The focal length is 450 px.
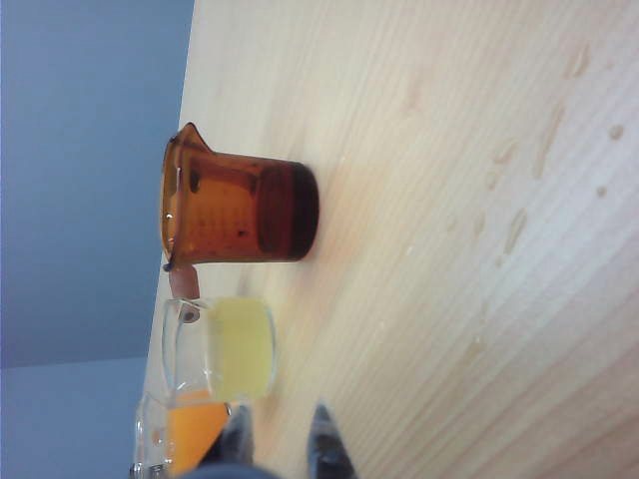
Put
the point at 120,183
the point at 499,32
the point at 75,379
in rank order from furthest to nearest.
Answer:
the point at 75,379 > the point at 120,183 > the point at 499,32

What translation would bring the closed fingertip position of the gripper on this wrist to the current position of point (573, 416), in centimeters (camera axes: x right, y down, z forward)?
(6.0, -0.1, -0.3)

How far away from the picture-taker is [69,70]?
148.8cm

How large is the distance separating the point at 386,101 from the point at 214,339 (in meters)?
0.155

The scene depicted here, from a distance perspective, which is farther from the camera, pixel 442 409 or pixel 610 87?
pixel 442 409

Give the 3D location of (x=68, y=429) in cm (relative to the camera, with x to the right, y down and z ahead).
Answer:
(-121.5, 90.7, 215.5)

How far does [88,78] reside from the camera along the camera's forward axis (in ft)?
4.999

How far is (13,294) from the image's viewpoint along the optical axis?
2.009 m

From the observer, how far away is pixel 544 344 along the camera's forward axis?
0.327 feet

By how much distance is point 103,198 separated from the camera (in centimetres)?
183.7

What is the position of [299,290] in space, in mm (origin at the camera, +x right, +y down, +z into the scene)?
(-13, 26, 225)

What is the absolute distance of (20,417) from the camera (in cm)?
212.9

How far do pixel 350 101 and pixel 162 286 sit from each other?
0.611 m

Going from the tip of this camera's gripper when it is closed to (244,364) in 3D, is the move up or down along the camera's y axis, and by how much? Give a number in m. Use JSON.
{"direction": "down", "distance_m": 0.031}

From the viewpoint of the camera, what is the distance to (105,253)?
2022 millimetres

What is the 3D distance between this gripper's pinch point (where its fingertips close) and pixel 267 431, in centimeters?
18.4

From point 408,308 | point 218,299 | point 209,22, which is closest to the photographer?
point 408,308

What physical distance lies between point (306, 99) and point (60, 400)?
8.410 feet

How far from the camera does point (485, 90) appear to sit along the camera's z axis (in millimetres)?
117

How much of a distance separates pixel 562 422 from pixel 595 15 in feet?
0.274

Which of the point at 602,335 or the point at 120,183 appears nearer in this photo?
the point at 602,335

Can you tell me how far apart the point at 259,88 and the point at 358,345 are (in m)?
0.192

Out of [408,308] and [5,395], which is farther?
[5,395]

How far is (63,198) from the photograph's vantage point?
177.9cm

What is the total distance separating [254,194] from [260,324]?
9.0 centimetres

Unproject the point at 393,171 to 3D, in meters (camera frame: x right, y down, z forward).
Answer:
(0.023, -0.023, 0.153)

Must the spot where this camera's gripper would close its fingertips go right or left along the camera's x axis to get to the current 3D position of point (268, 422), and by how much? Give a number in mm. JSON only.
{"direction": "left", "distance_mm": 24}
